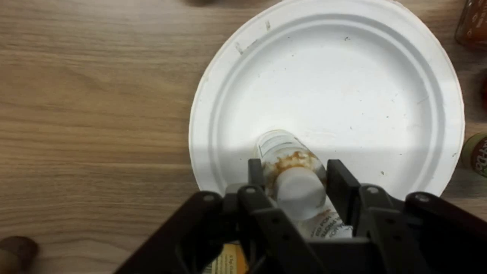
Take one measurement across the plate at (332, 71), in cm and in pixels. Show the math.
Real size ≈ 20.4 cm
Opposite edges: (195, 93), (462, 101)
Size in pixels = √((462 - 195)² + (101 - 93)²) = 267 px
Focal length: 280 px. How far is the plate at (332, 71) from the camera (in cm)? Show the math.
Distance = focal length · real size / size in pixels = 280 · 20.4 / 267 = 21.4 cm
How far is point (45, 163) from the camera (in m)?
0.231
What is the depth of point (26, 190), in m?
0.235
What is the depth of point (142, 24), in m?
0.212
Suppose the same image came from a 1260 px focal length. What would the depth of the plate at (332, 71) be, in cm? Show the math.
Distance = focal length · real size / size in pixels = 1260 · 20.4 / 267 = 96.3 cm
